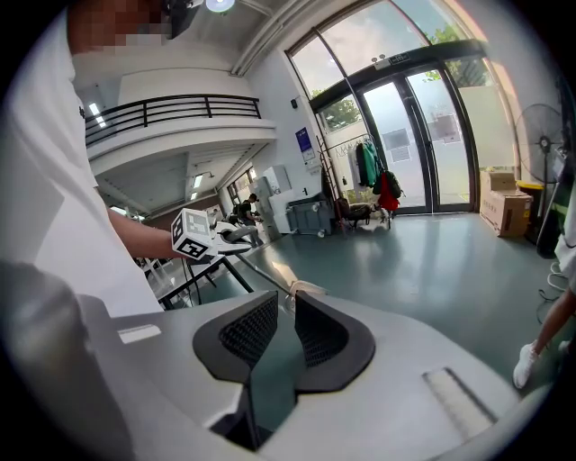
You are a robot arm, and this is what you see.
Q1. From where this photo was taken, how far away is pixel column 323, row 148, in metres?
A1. about 2.22 meters

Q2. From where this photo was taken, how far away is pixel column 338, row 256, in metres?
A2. about 1.55 meters

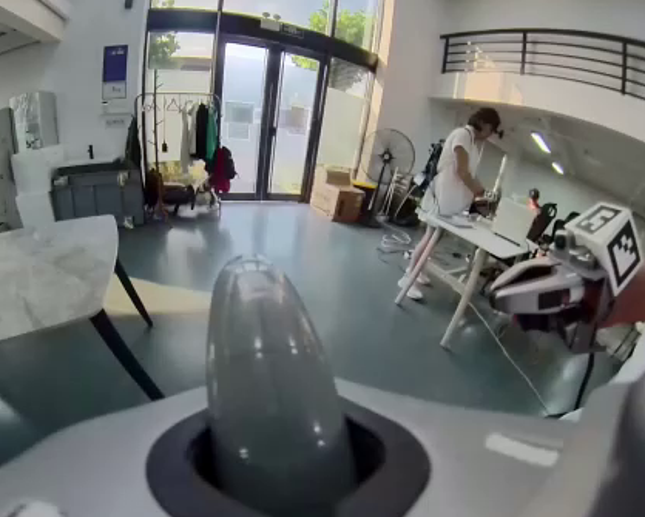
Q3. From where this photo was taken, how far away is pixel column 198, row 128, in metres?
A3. about 1.97 meters

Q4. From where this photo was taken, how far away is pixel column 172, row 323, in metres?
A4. about 1.04 meters

